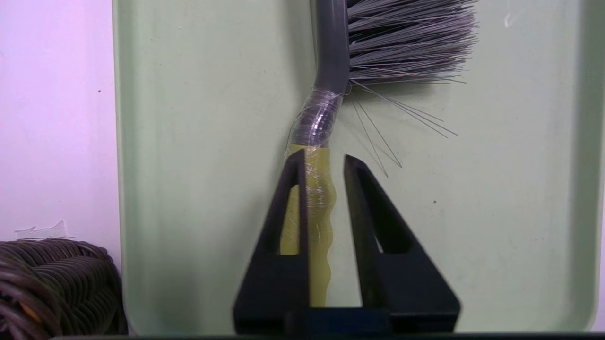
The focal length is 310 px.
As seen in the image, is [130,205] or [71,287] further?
[130,205]

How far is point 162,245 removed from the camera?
18.5cm

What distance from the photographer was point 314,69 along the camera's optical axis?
0.176 metres

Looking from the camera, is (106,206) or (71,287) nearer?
(71,287)

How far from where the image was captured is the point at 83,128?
0.184 metres

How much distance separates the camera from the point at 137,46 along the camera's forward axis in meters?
0.179

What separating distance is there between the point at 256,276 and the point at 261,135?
11.4cm

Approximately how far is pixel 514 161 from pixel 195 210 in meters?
0.189

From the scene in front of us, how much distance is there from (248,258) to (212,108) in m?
0.092

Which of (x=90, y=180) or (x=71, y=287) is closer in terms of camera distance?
(x=71, y=287)

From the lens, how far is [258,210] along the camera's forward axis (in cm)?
18.2

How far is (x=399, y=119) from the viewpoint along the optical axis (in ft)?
0.576

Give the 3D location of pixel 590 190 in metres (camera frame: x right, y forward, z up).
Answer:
(0.165, 0.173, -0.010)

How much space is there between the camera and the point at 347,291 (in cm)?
18.2

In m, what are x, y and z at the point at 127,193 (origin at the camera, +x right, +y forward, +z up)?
(-0.103, 0.178, -0.013)

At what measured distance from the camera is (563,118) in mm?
173

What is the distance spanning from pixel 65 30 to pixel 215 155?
0.386 feet

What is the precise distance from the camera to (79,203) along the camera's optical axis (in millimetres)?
187

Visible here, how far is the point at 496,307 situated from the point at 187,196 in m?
0.196

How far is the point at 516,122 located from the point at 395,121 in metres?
0.069

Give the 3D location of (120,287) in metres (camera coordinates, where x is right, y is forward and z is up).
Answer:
(-0.108, 0.180, -0.069)
